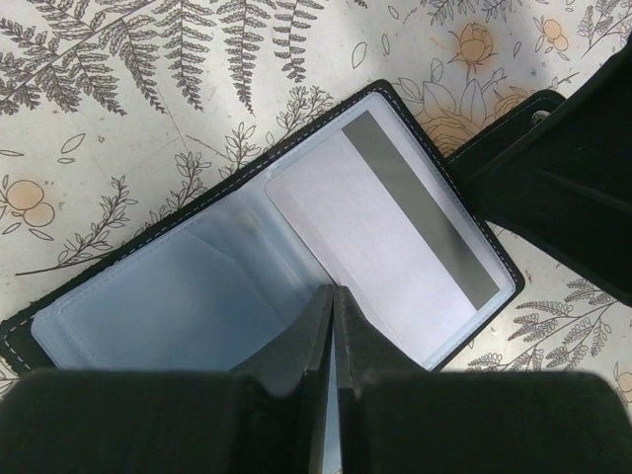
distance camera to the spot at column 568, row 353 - 18 cm
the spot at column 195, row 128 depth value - 15 cm
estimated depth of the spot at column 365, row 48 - 17 cm
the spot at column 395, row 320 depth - 15 cm
